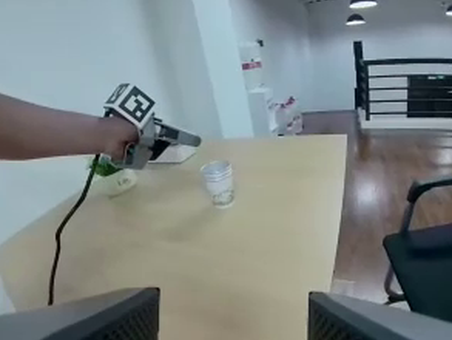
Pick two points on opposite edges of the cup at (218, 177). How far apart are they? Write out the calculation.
True size ≈ 10.3 cm
Opposite edges: (218, 161), (218, 204)
Size in pixels = 204 - 161 = 43 px
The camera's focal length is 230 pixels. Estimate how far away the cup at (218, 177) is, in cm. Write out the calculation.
Distance from the camera = focal length × true size / size in pixels = 230 × 10.3 / 43 = 55.1 cm
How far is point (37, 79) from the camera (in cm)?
68.9
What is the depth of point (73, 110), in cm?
83.3
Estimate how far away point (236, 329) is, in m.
0.293
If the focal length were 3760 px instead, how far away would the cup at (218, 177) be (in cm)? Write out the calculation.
Distance from the camera = focal length × true size / size in pixels = 3760 × 10.3 / 43 = 900.7 cm
